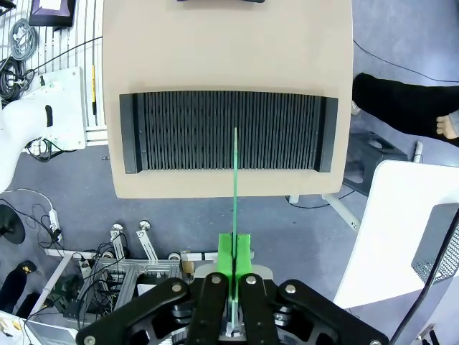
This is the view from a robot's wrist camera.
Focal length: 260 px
Q1. How wide does the rack near 180,129 measure?
Options: 7.0in | 4.9in | 10.0in | 3.4in
A1. 7.0in

